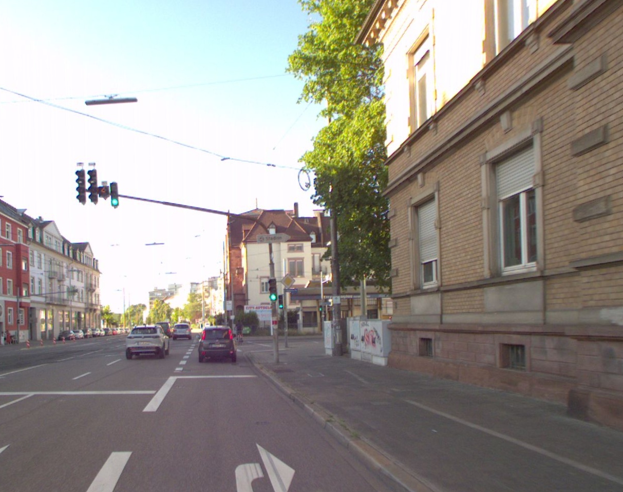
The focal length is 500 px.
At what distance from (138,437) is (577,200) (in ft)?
21.9

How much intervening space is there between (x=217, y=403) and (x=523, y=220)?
6.47 metres

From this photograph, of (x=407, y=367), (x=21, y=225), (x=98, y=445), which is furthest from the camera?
(x=21, y=225)

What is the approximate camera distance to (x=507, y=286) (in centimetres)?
988

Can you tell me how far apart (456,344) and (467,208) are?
286 centimetres

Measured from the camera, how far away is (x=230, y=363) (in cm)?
1990

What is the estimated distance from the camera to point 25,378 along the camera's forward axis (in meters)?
13.5

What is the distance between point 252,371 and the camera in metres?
16.5

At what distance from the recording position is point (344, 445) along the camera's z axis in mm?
6057

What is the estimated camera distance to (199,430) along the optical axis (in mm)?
6865

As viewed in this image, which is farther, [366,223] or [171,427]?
[366,223]

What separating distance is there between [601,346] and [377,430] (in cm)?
289

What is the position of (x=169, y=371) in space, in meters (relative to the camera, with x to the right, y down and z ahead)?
(-4.92, 4.22, 16.16)

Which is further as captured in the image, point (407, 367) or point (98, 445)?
point (407, 367)

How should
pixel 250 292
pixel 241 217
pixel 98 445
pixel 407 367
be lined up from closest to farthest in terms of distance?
pixel 98 445 < pixel 407 367 < pixel 241 217 < pixel 250 292

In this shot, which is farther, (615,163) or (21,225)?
(21,225)

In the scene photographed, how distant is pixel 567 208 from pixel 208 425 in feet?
20.4

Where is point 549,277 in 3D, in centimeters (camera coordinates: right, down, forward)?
(364, 57, 890)

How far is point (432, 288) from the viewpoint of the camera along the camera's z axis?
41.3ft

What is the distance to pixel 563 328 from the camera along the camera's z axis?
7555 millimetres

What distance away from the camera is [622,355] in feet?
21.8

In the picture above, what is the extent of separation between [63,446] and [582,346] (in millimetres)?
6857

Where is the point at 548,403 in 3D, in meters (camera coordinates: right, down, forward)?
(3.45, 2.39, 8.13)
